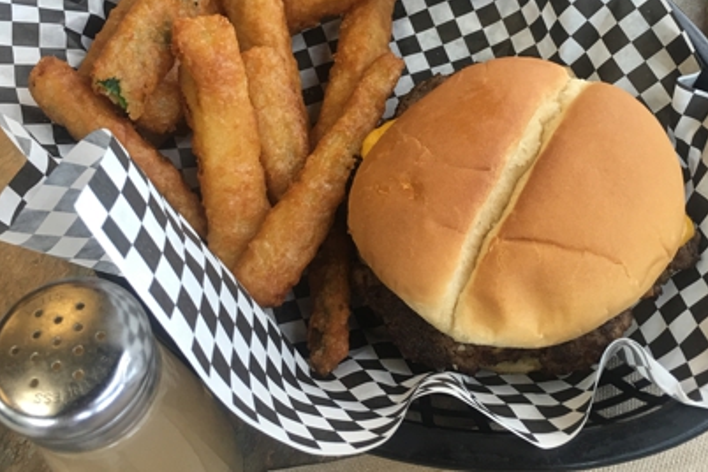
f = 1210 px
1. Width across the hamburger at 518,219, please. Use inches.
roughly 4.1 in
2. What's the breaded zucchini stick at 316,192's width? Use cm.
1.6 cm or so.
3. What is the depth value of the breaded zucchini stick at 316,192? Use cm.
It's about 38.8 cm away.
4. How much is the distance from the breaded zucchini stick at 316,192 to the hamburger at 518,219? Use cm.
Around 6.8 cm, point to point.
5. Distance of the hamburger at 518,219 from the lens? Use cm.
Depth: 36.3 cm.
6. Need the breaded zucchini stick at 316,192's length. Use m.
That's around 0.090 m.
